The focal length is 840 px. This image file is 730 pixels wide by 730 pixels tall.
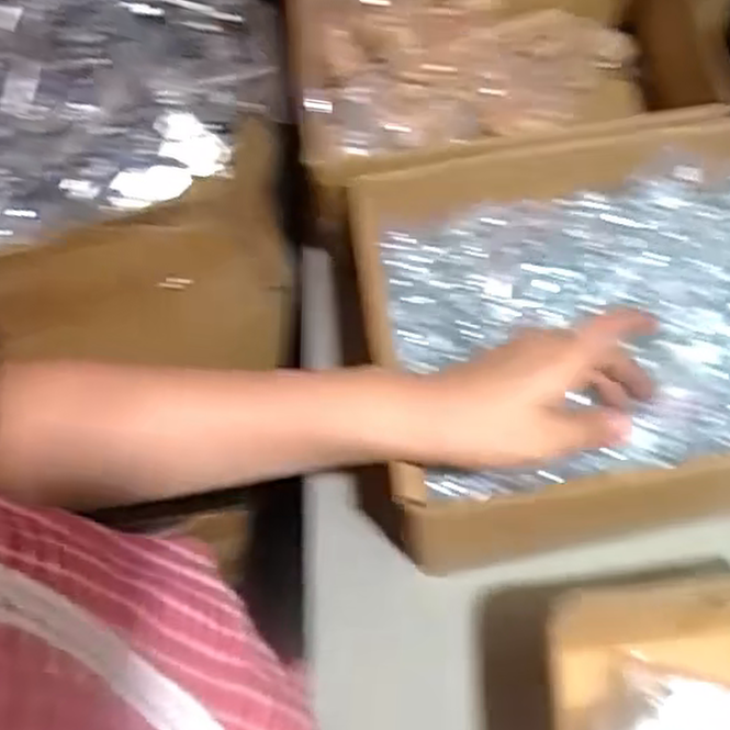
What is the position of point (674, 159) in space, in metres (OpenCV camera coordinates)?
(0.217, -0.143, 0.552)

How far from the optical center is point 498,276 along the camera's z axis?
55.6 cm

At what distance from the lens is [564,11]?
2.318ft

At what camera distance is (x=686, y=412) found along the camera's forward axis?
499mm

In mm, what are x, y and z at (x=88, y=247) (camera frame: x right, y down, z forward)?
(-200, -89, 663)

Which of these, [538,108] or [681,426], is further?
[538,108]

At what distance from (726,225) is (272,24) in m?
0.437

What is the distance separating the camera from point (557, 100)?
2.272 feet

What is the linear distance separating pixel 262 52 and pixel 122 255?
8.59 inches

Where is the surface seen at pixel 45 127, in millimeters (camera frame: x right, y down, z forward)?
(-236, -182, 681)

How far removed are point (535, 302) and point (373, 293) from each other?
0.345 feet

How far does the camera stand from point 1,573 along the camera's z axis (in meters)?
0.234

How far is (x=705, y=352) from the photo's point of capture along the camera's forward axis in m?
0.507

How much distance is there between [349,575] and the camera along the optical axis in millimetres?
585

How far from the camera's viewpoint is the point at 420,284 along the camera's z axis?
0.581 metres

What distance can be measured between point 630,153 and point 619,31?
0.757 ft

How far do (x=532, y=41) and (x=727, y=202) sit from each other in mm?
245

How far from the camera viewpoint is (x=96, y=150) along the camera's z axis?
67.9 cm

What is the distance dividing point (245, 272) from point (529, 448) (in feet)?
1.241
